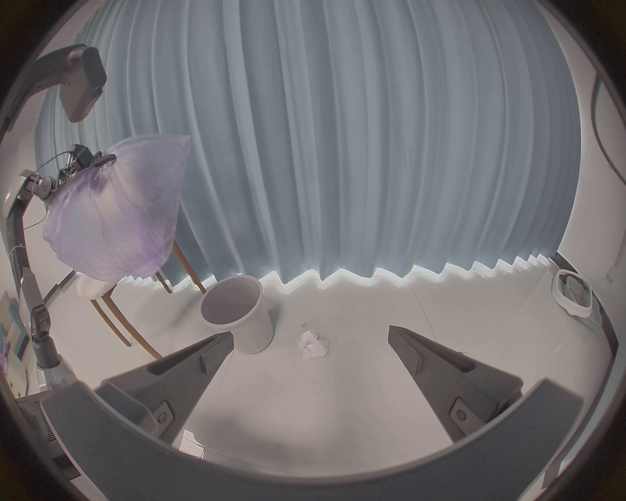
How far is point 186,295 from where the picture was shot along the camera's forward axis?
0.772 m

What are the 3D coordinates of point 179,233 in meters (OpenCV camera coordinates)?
(-0.617, -0.082, 0.657)

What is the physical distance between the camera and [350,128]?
1.528 ft

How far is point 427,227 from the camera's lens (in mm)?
647

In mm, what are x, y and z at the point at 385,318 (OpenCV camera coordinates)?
(294, 270, 622)

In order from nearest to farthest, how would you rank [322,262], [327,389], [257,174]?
[327,389]
[257,174]
[322,262]

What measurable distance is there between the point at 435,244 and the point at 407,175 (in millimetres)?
371

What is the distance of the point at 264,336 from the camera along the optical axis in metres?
0.546

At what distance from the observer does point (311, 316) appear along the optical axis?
672 millimetres

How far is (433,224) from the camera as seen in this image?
2.085ft

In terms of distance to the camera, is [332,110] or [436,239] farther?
[436,239]

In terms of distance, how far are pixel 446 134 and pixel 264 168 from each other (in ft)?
2.242

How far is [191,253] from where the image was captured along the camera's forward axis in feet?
2.393

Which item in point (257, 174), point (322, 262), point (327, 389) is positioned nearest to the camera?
point (327, 389)

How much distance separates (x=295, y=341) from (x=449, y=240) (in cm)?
81.6

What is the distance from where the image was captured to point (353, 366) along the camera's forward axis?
478 mm

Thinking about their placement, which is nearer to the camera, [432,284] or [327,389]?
[327,389]

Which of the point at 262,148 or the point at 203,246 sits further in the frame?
the point at 203,246

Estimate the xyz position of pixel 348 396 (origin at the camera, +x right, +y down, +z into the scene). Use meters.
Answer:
(0.107, 0.427, 0.398)

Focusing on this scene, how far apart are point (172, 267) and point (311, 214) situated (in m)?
0.833

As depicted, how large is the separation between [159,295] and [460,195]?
5.238 feet

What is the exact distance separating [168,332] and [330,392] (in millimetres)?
723

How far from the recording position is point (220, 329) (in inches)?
17.45
